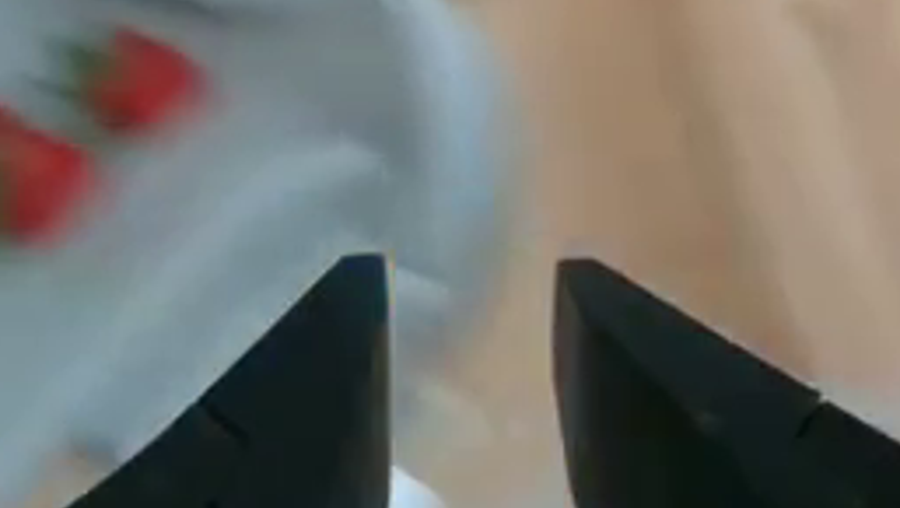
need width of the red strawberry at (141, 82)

~3.3 cm

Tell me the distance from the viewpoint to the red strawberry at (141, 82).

~33.3 cm

